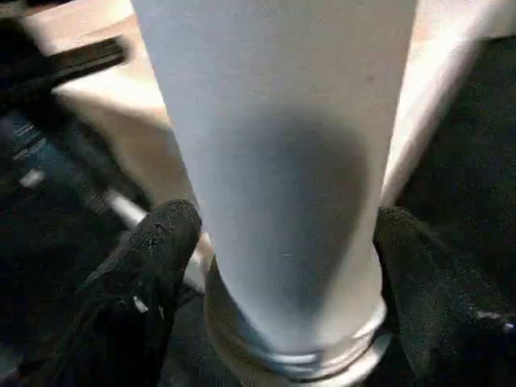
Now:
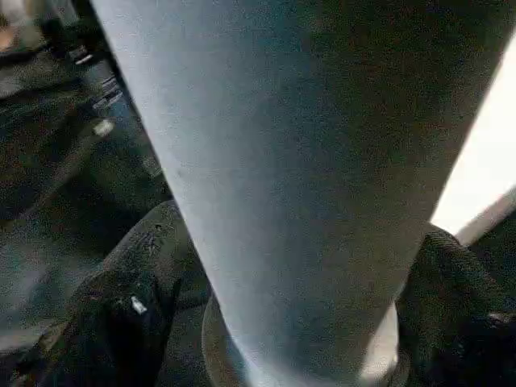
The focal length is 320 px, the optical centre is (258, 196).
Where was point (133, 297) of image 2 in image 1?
on the gripper
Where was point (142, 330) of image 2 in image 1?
on the gripper
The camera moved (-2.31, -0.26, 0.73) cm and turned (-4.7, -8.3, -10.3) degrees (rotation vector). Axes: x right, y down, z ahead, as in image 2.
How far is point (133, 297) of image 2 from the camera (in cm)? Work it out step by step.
In image 1: it moves with the camera, so can't triangulate
Depth ≈ 6.8 cm
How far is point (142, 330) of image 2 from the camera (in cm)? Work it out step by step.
In image 1: it moves with the camera, so can't triangulate
Depth ≈ 7.0 cm
